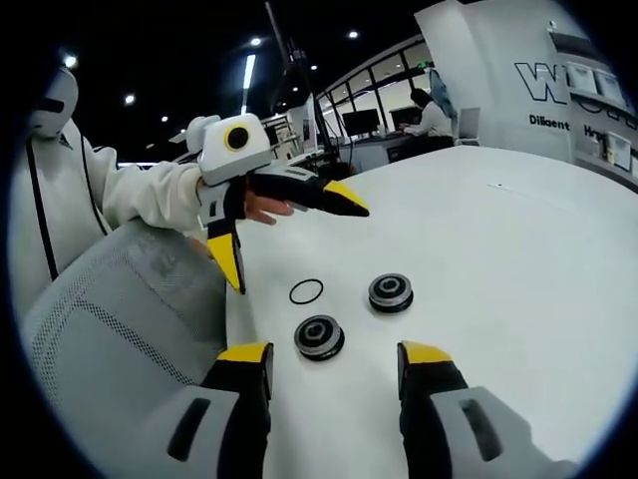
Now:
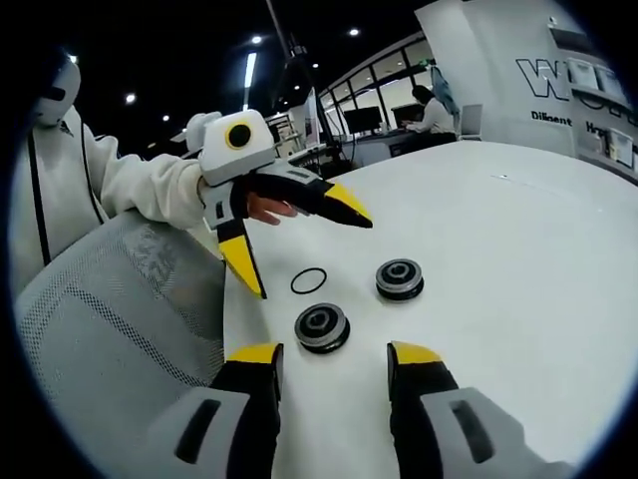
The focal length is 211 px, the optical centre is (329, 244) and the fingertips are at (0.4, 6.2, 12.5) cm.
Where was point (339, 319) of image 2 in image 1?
[334, 330]
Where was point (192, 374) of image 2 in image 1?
[193, 377]
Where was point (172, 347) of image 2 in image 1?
[175, 352]
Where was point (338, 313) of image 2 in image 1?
[333, 324]
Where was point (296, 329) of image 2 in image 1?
[295, 339]
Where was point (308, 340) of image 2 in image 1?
[307, 349]
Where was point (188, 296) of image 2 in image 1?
[190, 303]
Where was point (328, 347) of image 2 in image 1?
[325, 355]
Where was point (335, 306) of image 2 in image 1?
[330, 318]
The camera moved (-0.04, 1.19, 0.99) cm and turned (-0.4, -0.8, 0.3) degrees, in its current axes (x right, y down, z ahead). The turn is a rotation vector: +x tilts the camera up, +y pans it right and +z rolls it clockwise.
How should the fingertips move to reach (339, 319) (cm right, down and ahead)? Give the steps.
In image 1: (334, 330)
Lens distortion: small
With the camera's turn undone = (334, 330) rotated by (0.4, 0.8, -0.3) degrees = (337, 328)
Shift in y = 328 - 319 = 9 px, too small to triangulate
Depth ~ 15.3 cm
Right of the camera ~ 0.7 cm
Down from the camera ~ 5.7 cm
Offset = (right, down, depth) - fingertips = (0.7, 5.7, 15.3) - (0.4, 6.2, 12.5) = (0.3, -0.5, 2.8) cm
Between the fingers? no
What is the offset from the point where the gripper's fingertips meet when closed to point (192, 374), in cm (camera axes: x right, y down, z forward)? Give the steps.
In image 1: (193, 377)
Lens distortion: too large to triangulate
Depth ~ 14.0 cm
Right of the camera ~ -13.0 cm
Down from the camera ~ 12.3 cm
Offset = (right, down, depth) - fingertips = (-13.0, 12.3, 14.0) - (0.4, 6.2, 12.5) = (-13.4, 6.1, 1.5) cm
Between the fingers? no
